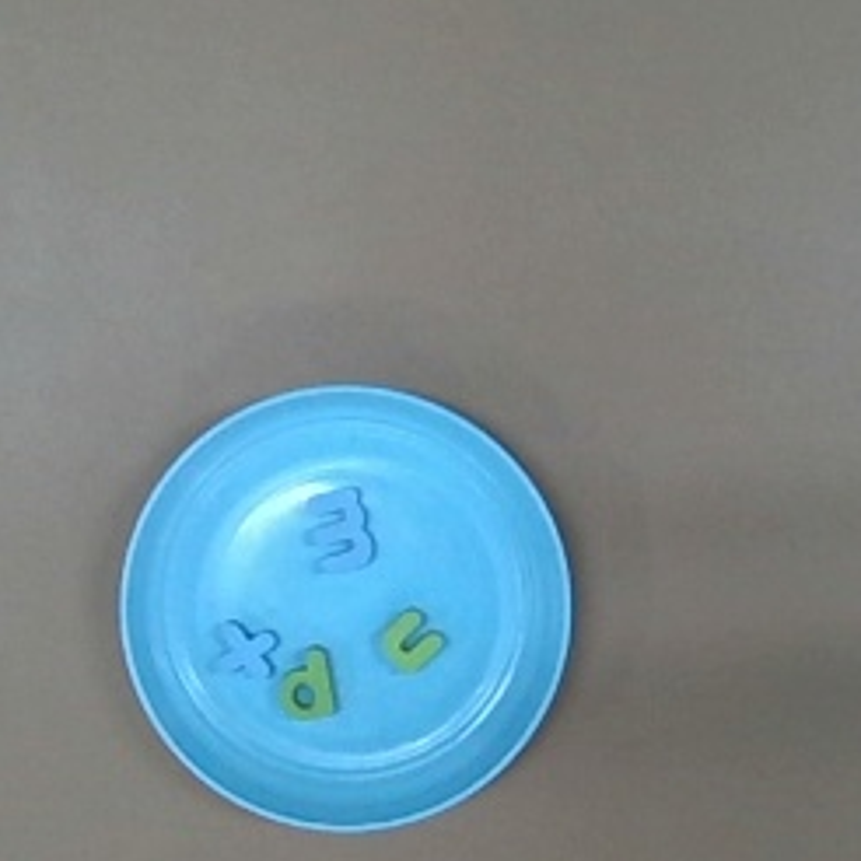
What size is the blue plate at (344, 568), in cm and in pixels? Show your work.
True size ≈ 20.0 cm
Edge pixels: (124, 609), (572, 609)
Apparent size = 572 - 124 = 448 px
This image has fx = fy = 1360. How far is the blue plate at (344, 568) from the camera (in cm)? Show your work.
Distance = focal length × true size / apparent size = 1360 × 20.0 / 448 = 60.7 cm
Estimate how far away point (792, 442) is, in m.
0.623
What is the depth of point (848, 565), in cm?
62.8
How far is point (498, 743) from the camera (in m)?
0.611
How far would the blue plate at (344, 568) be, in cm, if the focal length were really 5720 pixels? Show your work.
Distance = focal length × true size / apparent size = 5720 × 20.0 / 448 = 255.4 cm
